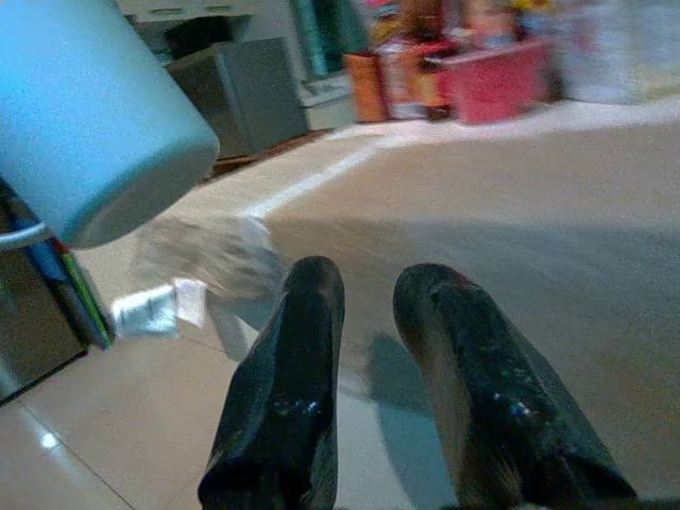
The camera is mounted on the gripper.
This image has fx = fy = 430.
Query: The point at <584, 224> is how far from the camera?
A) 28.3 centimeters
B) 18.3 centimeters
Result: B
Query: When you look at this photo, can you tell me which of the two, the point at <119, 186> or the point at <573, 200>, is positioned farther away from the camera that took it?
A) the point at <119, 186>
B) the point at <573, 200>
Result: B
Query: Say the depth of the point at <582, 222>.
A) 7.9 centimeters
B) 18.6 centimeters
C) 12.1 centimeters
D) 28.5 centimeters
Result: B
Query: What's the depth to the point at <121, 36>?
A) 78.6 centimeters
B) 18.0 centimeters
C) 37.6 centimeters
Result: B
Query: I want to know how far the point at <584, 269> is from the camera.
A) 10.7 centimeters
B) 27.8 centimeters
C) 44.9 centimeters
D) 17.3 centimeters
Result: D
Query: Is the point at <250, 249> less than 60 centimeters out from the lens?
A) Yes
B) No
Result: A
